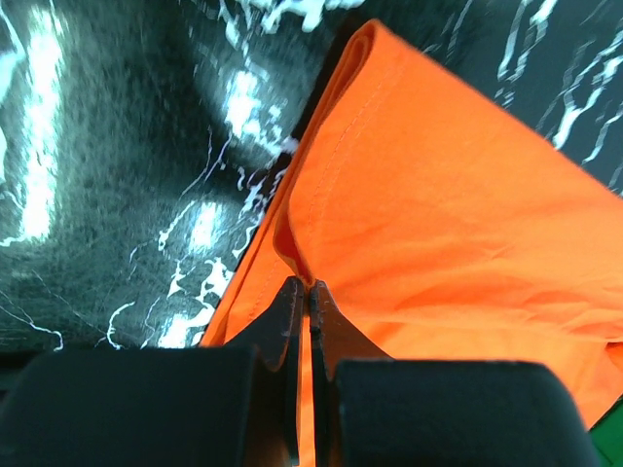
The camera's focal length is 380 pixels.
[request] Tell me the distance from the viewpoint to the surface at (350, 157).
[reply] 6.7 in
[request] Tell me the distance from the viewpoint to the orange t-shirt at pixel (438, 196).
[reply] 7.9 in
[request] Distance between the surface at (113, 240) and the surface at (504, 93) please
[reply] 7.4 in
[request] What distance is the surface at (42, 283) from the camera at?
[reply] 5.9 in
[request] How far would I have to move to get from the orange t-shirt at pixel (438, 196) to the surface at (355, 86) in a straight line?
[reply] 3.2 in
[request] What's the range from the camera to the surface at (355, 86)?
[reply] 5.9 in
